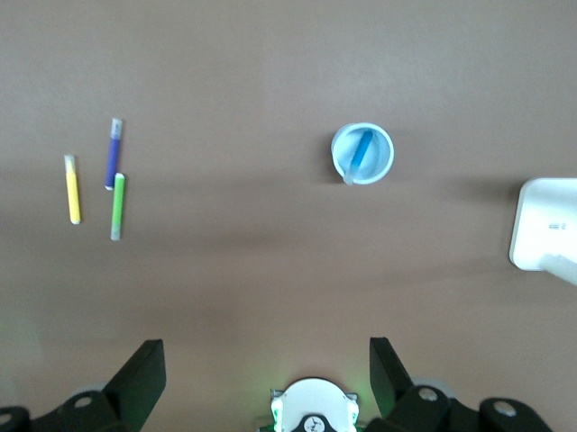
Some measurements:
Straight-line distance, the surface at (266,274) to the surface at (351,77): 0.39m.
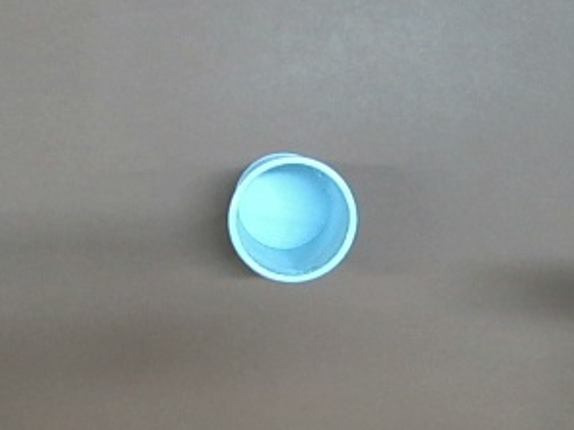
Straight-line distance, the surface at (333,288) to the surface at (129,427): 0.22m.
